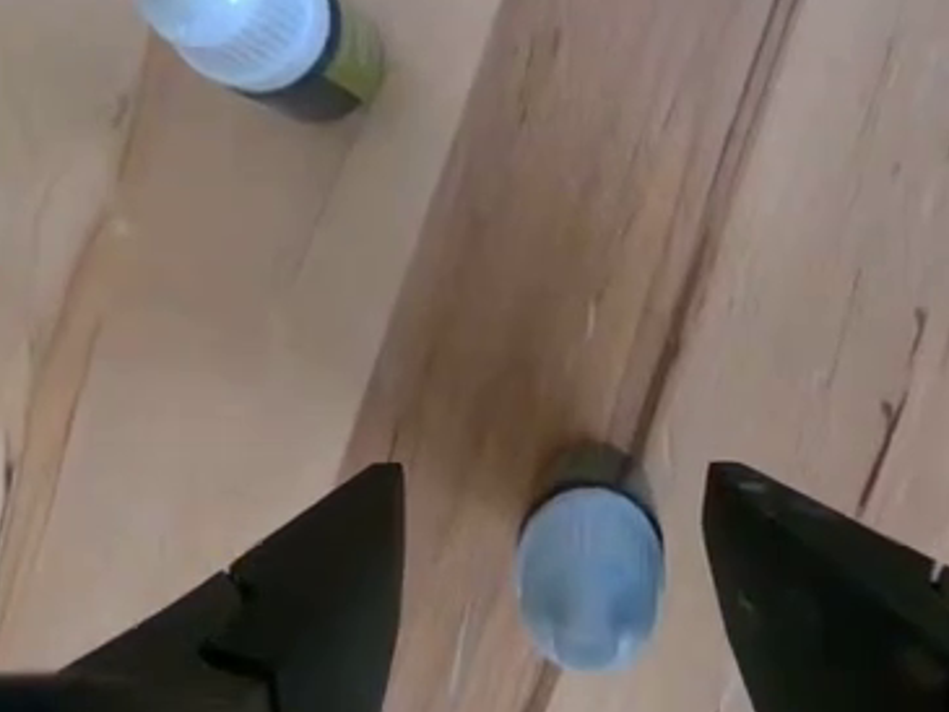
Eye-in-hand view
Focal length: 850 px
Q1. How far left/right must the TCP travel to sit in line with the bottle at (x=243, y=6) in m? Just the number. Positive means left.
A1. +0.04

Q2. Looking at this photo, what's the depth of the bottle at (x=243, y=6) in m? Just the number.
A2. 0.09

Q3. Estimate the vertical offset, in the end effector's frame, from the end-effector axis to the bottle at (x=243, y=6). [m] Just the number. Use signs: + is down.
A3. -0.06

